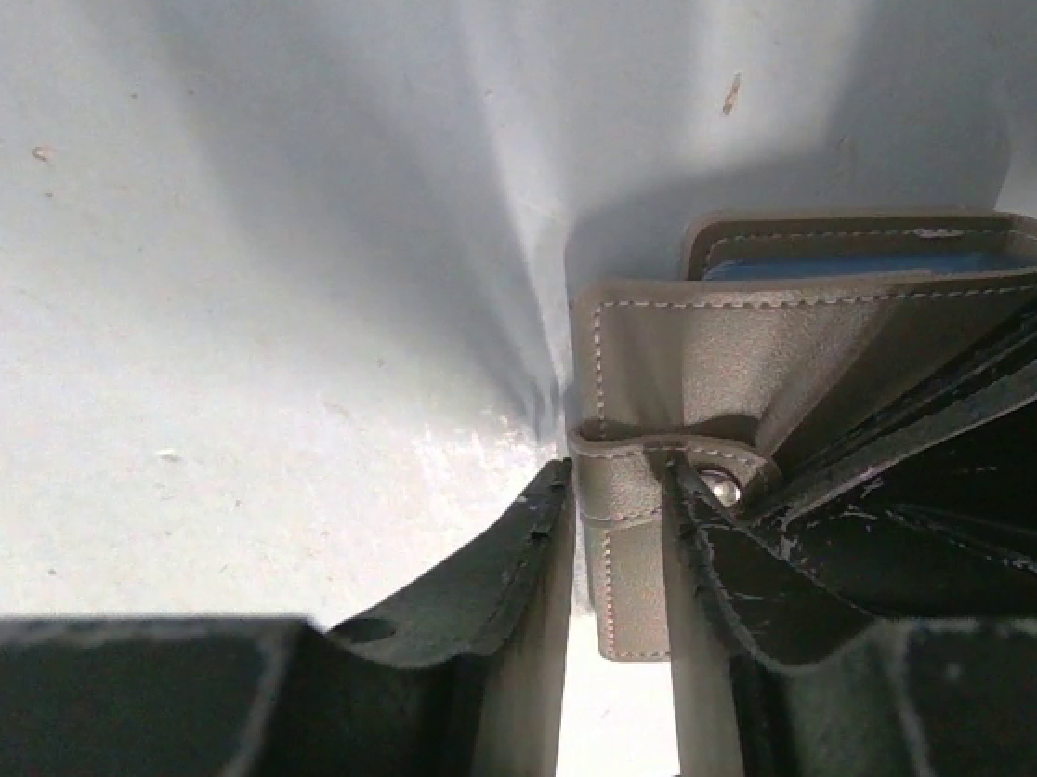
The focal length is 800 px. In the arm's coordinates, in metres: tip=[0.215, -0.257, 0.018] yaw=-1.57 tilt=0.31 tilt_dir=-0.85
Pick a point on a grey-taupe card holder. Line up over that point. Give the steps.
Grey-taupe card holder: pixel (742, 357)
Where the gripper would land: (614, 476)
Error right in the image ≈ 0.022 m
Error up in the image ≈ 0.026 m
Image right, in the arm's axes = (cos(yaw), sin(yaw)) = (cos(-1.57), sin(-1.57)) = (0.001, -1.000)
Image up, in the arm's axes = (-sin(yaw), cos(yaw)) = (1.000, 0.001)
Move = error right × image right + error up × image up = 0.022 × (0.001, -1.000) + 0.026 × (1.000, 0.001) = (0.026, -0.022) m
Target = tip + move = (0.215, -0.257) + (0.026, -0.022) = (0.241, -0.279) m
Distance to move = √(0.026² + (-0.022)²) = 0.034 m
Lined up to begin with (within 0.02 m)? 0.034 ≥ 0.02, so no
